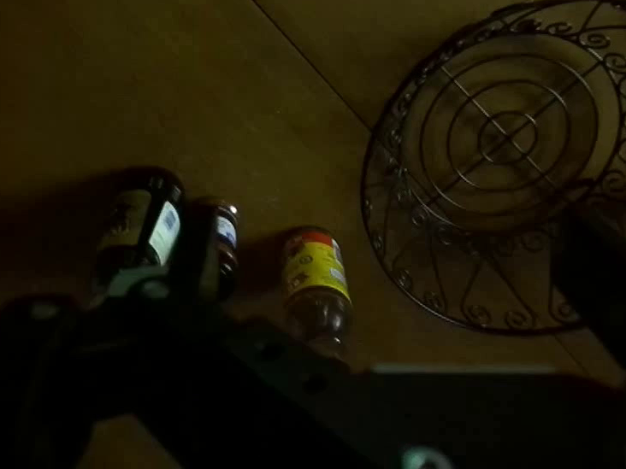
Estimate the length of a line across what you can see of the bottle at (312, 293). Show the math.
Physical size ≈ 5.6 cm
Endpoints: (284, 297), (347, 289)
Size in the image = √((347 − 284)² + (297 − 289)²) = 64 px
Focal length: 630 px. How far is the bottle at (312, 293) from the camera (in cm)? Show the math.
Distance = focal length × physical size ÷ size in the image = 630 × 5.6 ÷ 64 = 55.1 cm
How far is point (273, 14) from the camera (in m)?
0.550
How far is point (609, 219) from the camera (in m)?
0.616
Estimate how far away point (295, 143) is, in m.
0.599
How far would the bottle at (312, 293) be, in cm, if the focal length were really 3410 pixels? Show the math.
Distance = focal length × physical size ÷ size in the image = 3410 × 5.6 ÷ 64 = 298.4 cm
